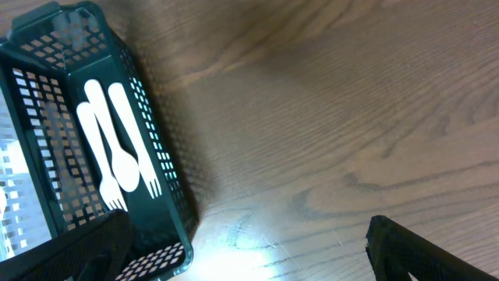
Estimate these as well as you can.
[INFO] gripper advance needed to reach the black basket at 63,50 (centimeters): 24.8
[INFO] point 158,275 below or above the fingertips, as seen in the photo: below
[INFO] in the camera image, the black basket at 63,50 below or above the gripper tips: above
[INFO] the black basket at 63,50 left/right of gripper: left
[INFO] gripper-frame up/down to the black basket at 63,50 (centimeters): up: 4.3
